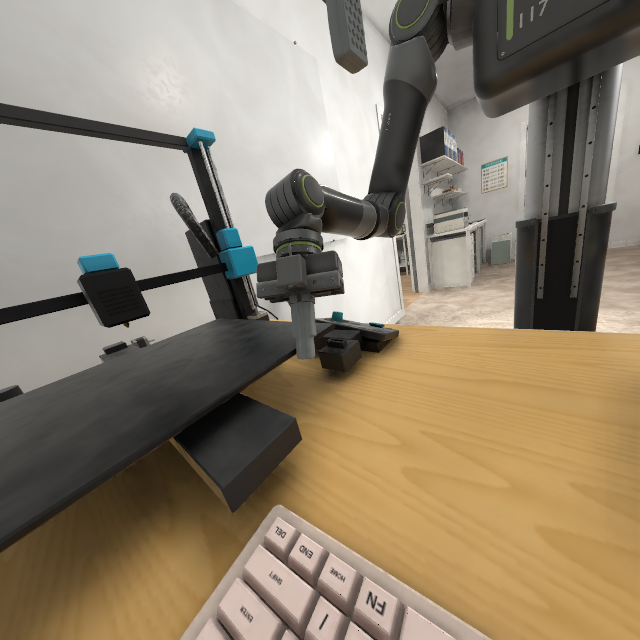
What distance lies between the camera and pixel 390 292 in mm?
2483

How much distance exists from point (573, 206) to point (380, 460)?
70.7cm

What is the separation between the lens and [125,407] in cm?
25.2

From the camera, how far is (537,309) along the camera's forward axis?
2.016 ft

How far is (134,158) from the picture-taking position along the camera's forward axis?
81.3 cm

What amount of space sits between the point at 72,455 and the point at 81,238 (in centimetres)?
84.3

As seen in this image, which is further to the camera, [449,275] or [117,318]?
[449,275]

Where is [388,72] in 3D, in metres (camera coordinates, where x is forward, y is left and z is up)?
(0.463, -0.138, 0.500)

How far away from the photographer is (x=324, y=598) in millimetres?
133

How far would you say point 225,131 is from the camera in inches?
41.58

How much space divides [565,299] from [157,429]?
85.6cm

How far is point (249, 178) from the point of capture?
3.786ft

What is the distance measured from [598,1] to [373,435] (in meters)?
0.637

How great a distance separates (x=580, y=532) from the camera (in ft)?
0.479

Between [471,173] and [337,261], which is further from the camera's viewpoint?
[471,173]

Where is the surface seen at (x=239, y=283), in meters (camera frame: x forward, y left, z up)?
(0.584, 0.205, 0.093)

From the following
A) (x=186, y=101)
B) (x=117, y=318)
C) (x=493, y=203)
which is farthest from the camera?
(x=493, y=203)

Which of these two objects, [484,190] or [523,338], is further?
[484,190]

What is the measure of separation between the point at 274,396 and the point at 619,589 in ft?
1.115

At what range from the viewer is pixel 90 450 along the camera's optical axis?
0.193 meters

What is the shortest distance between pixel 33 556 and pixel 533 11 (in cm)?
89.7

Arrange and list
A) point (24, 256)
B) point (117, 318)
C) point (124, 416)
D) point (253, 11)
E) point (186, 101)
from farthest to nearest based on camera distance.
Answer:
point (253, 11) > point (186, 101) > point (24, 256) > point (117, 318) > point (124, 416)

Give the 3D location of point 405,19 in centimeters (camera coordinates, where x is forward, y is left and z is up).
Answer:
(42.5, -15.9, 55.8)
